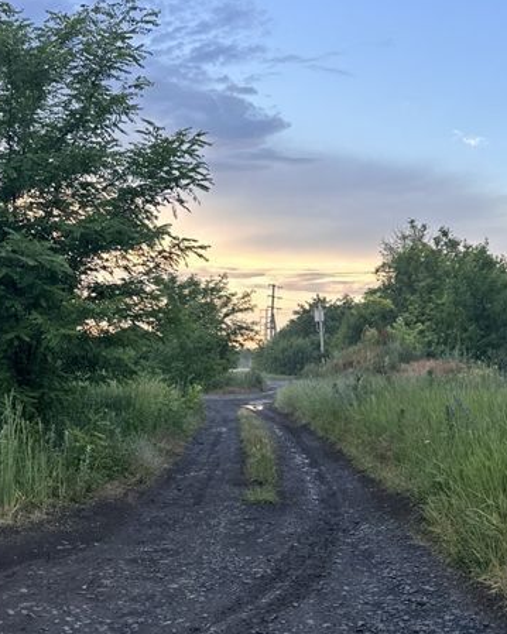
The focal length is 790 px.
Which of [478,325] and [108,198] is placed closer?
[108,198]

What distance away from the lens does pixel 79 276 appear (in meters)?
11.0

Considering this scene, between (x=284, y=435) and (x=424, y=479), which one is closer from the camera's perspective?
(x=424, y=479)

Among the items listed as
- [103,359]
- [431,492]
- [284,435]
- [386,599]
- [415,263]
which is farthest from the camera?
[415,263]

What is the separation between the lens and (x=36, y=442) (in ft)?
32.0

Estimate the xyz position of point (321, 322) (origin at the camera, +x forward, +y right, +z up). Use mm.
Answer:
(40142, 3477, -339)

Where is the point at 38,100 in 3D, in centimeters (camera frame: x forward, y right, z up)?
(1098, -283, 284)

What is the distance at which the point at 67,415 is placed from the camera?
36.6ft

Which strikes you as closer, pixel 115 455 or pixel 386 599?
pixel 386 599

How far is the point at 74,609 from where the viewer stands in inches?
222

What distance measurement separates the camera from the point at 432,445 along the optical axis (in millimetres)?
9669

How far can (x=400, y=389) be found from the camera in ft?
50.2

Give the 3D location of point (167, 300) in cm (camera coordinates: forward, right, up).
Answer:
(1130, -120, 22)

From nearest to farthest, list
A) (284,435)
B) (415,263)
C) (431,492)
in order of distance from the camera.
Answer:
(431,492), (284,435), (415,263)

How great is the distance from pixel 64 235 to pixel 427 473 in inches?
218

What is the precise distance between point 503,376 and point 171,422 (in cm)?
965

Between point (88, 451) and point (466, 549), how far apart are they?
17.0 feet

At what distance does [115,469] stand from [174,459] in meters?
4.16

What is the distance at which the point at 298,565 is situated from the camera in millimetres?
6874

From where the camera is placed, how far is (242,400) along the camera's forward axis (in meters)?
40.8

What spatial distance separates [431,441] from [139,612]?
530 cm

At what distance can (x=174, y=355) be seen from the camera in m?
25.6

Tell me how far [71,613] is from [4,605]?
499mm
